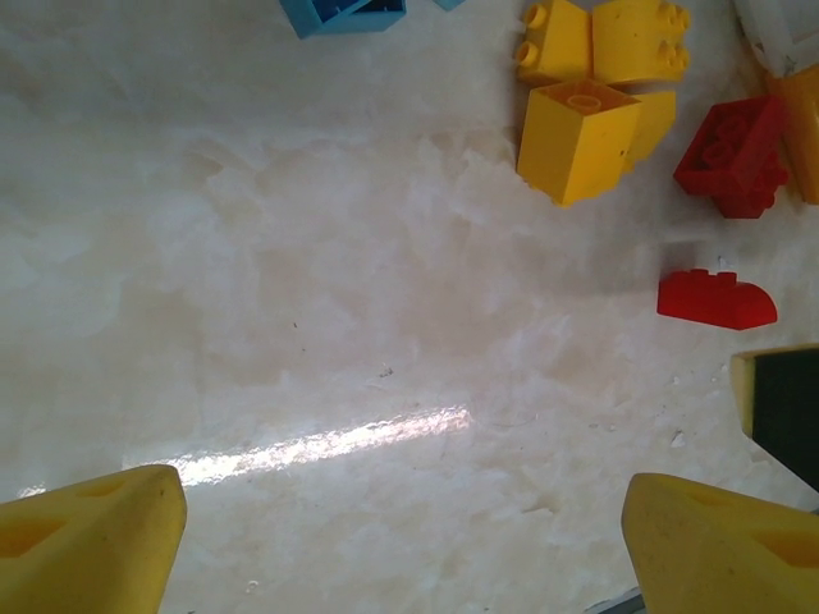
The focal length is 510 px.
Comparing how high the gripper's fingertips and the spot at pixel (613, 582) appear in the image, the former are higher.
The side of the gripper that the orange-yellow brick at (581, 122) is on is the right.
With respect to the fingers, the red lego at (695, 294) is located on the right.
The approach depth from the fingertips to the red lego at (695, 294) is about 0.178 m.
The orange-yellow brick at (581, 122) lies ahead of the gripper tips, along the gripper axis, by 0.131 m.
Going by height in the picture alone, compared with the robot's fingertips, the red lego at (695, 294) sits higher.
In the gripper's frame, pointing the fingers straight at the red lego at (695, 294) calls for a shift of 0.157 m right and 0.038 m down.
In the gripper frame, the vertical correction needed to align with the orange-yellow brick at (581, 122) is 0.053 m up.
